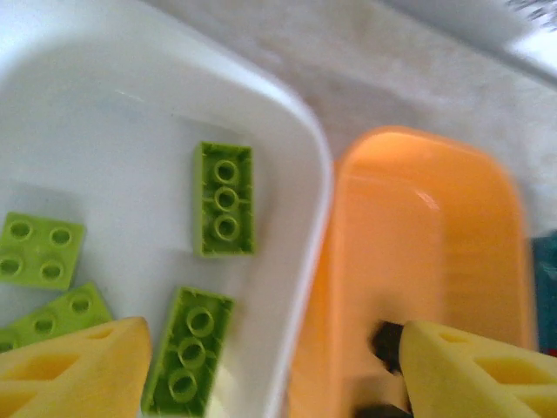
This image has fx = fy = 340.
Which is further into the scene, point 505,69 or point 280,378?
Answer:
point 505,69
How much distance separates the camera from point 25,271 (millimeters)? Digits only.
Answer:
151
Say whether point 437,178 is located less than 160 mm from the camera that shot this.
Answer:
no
